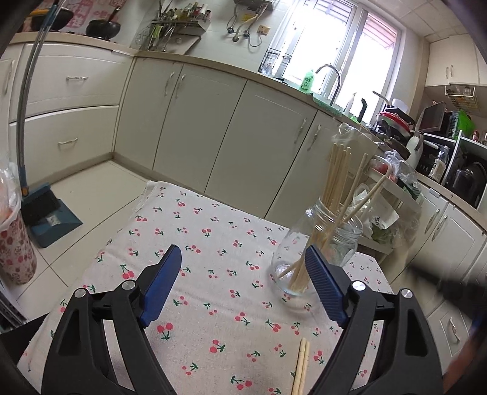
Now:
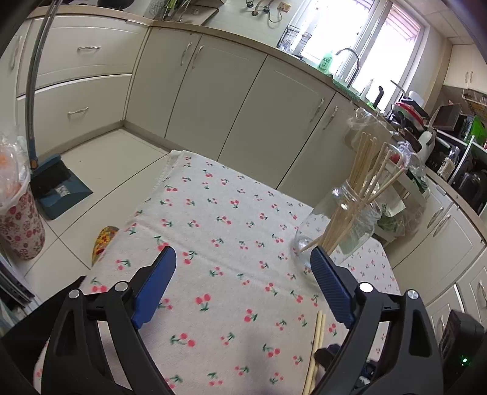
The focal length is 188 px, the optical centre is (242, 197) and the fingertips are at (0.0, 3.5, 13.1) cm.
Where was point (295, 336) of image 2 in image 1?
[271, 367]
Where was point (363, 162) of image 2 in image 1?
[337, 176]
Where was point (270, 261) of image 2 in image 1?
[243, 289]
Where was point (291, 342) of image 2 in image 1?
[266, 374]
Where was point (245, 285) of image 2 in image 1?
[212, 314]
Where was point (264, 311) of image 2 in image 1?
[233, 341]
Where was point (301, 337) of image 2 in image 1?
[279, 368]
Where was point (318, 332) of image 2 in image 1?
[301, 362]
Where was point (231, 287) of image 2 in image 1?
[197, 317]
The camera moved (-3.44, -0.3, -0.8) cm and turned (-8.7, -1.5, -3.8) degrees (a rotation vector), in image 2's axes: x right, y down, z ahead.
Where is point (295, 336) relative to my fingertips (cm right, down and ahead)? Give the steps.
Match in image 1: (271, 367)
Lens distortion: too large to triangulate
Estimated depth: about 14.8 cm
Right of the camera: about 5.4 cm
Down from the camera: about 14.2 cm
Offset = (right, down, depth) - fingertips = (5.4, 14.2, 14.8) - (0.0, 3.5, 13.1) = (5.4, 10.7, 1.7) cm
Between the fingers? no
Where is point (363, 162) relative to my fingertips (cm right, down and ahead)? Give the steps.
Match in image 1: (337, 176)
Lens distortion: too large to triangulate
Estimated depth: about 19.9 cm
Right of the camera: about 15.5 cm
Down from the camera: about -4.5 cm
Offset = (right, down, depth) - fingertips = (15.5, -4.5, 19.9) - (0.0, 3.5, 13.1) = (15.5, -8.0, 6.8) cm
Between the fingers? no
